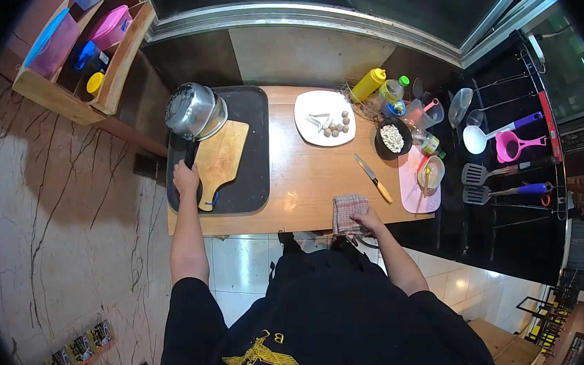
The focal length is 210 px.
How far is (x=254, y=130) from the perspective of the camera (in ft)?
2.288

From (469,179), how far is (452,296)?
1627 mm

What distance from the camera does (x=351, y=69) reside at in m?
0.682

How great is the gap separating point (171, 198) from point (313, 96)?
0.617 meters

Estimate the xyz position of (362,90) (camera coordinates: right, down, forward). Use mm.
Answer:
(259, -343, 707)

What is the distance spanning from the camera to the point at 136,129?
540 millimetres

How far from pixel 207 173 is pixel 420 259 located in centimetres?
162.4

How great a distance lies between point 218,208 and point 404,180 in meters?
0.691

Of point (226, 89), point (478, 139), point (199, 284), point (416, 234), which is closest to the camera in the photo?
point (199, 284)

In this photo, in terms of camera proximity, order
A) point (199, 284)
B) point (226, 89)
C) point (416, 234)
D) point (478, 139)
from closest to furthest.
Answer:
point (199, 284) < point (478, 139) < point (226, 89) < point (416, 234)

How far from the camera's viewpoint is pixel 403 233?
1022 millimetres

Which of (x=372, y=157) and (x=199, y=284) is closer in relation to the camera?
(x=199, y=284)

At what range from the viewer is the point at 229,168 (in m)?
0.647

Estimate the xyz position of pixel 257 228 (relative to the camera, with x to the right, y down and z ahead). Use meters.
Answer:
(-0.112, 0.149, 0.673)

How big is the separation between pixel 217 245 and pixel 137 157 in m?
0.829

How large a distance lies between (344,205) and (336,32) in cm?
54.6

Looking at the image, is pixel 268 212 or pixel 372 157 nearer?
pixel 268 212

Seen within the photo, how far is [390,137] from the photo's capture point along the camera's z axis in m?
0.737

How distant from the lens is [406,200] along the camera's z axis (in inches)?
29.19

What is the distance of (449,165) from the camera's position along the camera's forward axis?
0.678 metres

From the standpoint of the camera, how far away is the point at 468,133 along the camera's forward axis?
0.500m

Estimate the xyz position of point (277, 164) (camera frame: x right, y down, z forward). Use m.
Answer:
(-0.049, -0.058, 0.703)
